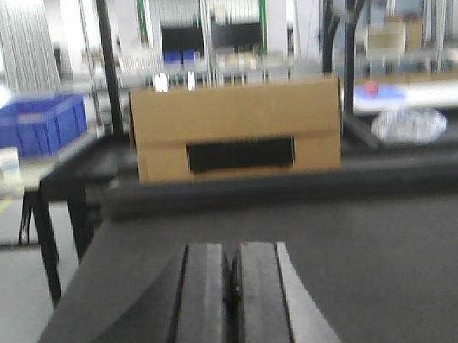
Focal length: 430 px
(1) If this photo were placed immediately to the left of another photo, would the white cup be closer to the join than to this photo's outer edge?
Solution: no
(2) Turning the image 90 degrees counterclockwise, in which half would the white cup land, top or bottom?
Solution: bottom
